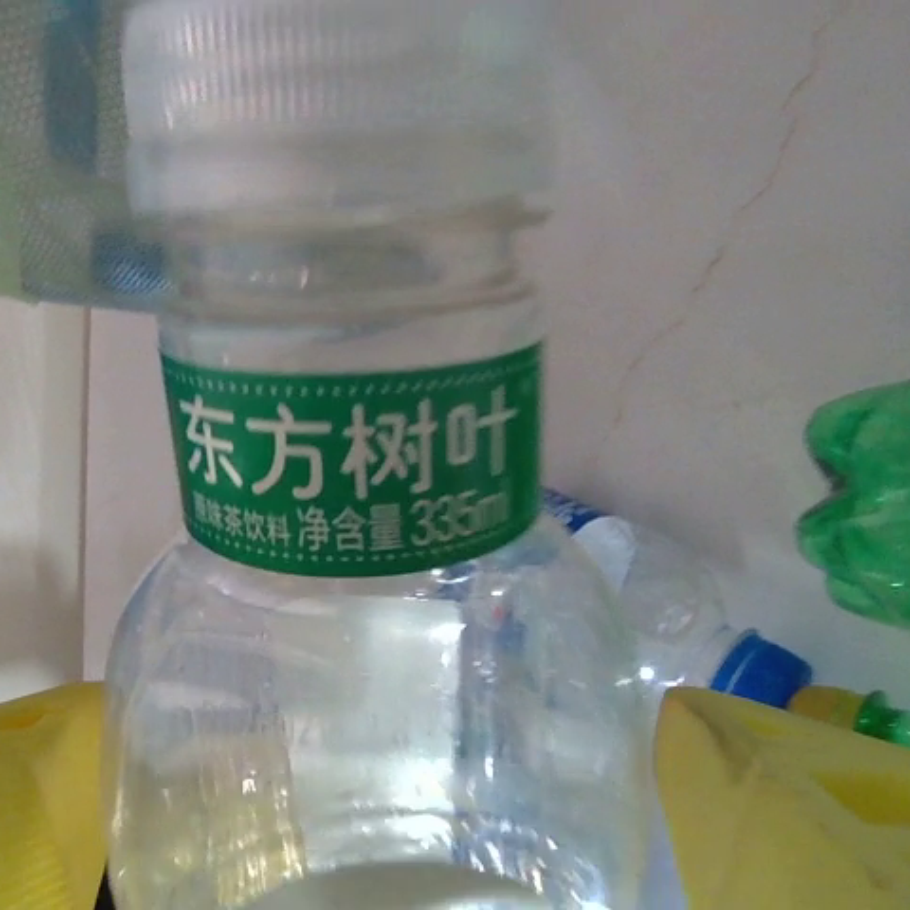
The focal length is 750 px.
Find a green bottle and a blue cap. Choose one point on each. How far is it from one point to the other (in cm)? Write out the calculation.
Green bottle: at (901, 531), depth ≈ 16.3 cm
Blue cap: at (766, 673), depth ≈ 20.0 cm
Difference across the image ≈ 4.4 cm
Depth difference = 20.0 - 16.3 = 3.7 cm
Total distance = √(difference across the image² + depth difference²) = √(4.4² + 3.7²) = 5.7 cm
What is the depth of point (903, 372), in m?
0.211
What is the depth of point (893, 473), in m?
0.165
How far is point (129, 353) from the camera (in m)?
0.633
